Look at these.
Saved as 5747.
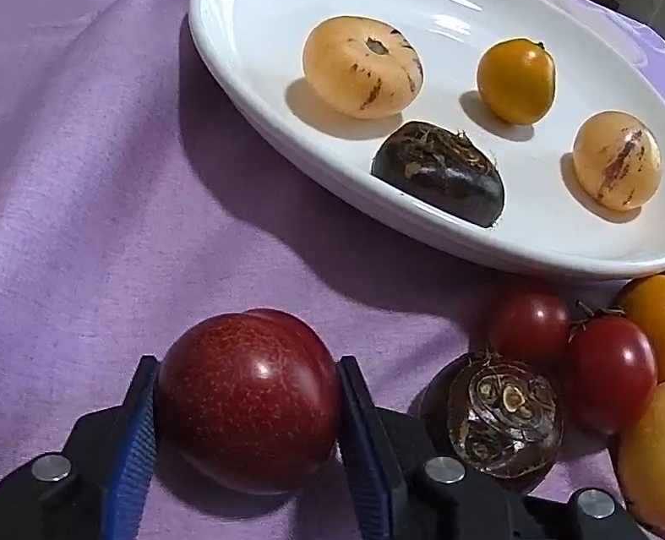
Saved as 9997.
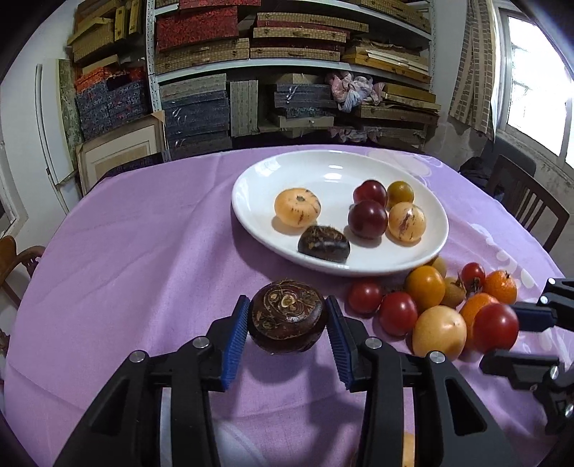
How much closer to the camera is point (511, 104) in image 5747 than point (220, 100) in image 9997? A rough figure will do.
0.81 m
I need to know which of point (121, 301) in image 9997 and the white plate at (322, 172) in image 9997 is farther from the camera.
the white plate at (322, 172) in image 9997
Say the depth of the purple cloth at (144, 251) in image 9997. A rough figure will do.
0.22 m
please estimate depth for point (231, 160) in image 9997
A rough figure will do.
0.41 m
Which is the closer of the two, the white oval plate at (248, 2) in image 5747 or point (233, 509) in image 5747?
point (233, 509) in image 5747
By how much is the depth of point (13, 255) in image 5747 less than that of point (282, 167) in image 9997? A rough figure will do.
0.20 m
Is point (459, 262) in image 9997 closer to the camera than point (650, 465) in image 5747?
nope
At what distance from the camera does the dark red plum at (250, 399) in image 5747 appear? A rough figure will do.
0.09 m
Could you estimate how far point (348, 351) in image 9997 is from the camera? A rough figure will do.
0.08 m
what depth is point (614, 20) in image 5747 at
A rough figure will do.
0.46 m
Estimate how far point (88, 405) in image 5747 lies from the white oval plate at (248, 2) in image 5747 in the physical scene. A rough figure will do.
0.19 m
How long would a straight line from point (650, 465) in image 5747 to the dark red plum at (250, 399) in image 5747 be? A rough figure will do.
0.12 m
